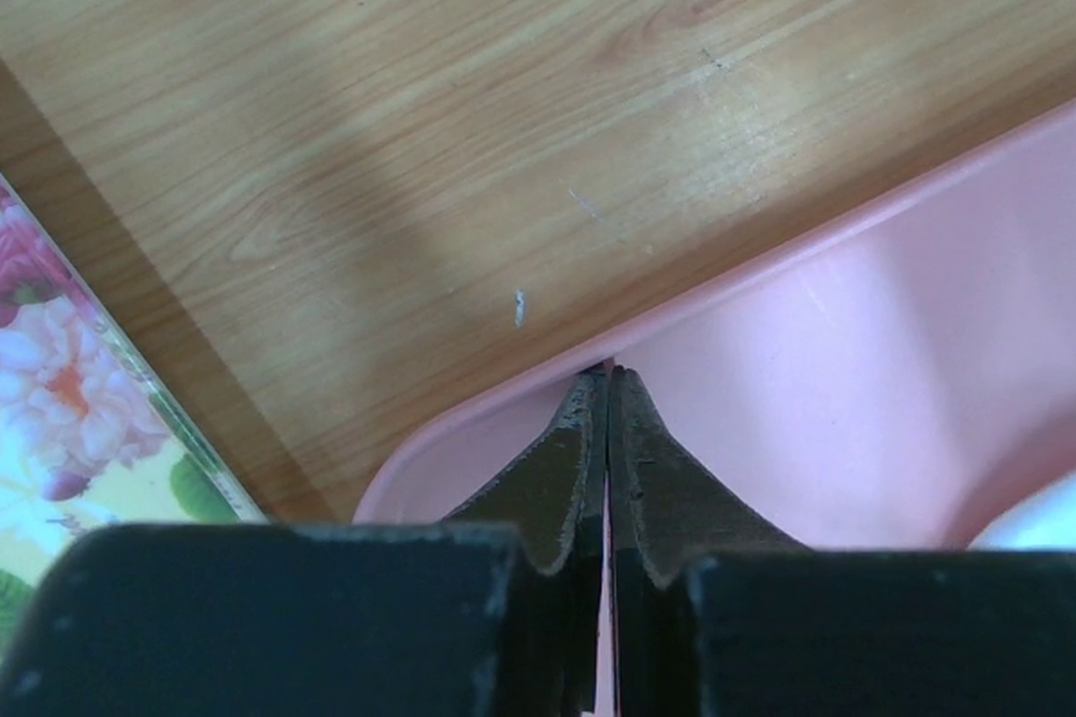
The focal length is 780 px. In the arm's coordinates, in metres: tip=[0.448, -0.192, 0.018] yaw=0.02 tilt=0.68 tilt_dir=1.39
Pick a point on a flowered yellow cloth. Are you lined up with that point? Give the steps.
Flowered yellow cloth: pixel (22, 439)
Spot straight below the gripper: (605, 375)
Gap right in the picture ~ -0.105 m
Gap up in the picture ~ -0.006 m
Picture right, in the arm's axes = (cos(yaw), sin(yaw)) = (cos(0.02), sin(0.02)) = (1.000, 0.020)
Picture up, in the arm's axes = (-sin(yaw), cos(yaw)) = (-0.020, 1.000)
Move = gap right * picture right + gap up * picture up = -0.105 * (1.000, 0.020) + (-0.006) * (-0.020, 1.000) = (-0.105, -0.008) m
New position = tip + move = (0.448, -0.192) + (-0.105, -0.008) = (0.343, -0.200) m
Distance to move = sqrt((-0.105)**2 + (-0.008)**2) = 0.105 m
Lined up (within 0.02 m)? 0.105 >= 0.02, so no
